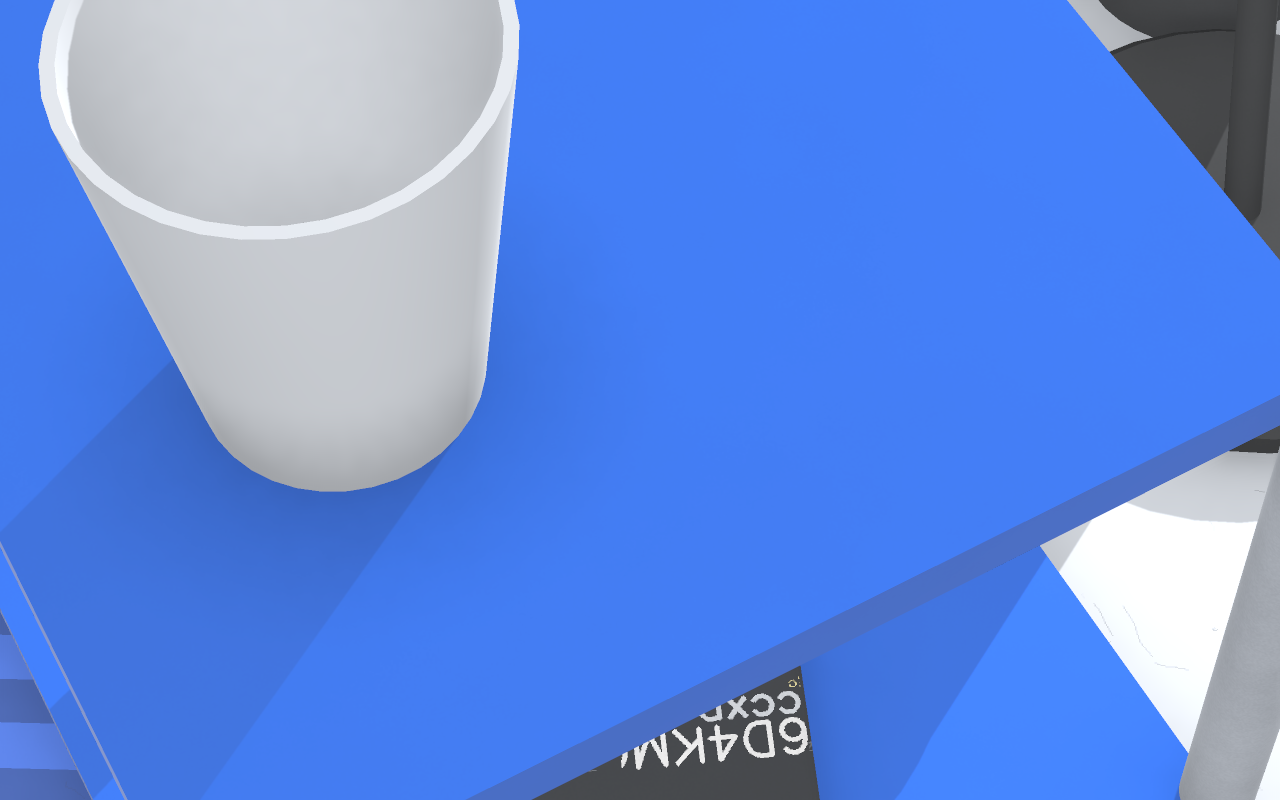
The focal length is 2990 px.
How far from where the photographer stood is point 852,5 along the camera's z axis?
0.71m

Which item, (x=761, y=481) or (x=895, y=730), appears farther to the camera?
(x=895, y=730)

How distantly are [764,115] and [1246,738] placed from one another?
223mm

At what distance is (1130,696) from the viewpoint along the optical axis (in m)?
0.85

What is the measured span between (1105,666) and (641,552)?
0.885 ft

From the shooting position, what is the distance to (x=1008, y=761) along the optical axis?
2.762ft

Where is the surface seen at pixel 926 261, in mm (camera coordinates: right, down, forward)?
(64, -31, 666)

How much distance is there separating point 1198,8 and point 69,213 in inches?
17.55

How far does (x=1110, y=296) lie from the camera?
0.66m

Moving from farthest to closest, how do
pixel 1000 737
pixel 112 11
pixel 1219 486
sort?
pixel 1219 486 → pixel 1000 737 → pixel 112 11

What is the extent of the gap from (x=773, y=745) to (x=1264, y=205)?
0.813 ft

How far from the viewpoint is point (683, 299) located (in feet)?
2.17

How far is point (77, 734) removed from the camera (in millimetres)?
853

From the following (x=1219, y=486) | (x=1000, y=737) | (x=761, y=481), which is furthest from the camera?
(x=1219, y=486)

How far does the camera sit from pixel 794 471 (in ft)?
2.09

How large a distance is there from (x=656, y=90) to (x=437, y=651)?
0.15 meters

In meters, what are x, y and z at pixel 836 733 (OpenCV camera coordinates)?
(0.056, 0.095, 0.848)

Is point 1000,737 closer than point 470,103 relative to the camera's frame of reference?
No

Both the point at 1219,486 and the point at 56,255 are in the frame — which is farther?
the point at 1219,486

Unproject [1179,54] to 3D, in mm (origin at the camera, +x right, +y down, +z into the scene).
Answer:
(176, -113, 974)

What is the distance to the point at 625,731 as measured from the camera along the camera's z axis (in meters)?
0.61

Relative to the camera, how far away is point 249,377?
0.59m

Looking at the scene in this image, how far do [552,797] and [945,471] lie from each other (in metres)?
0.23
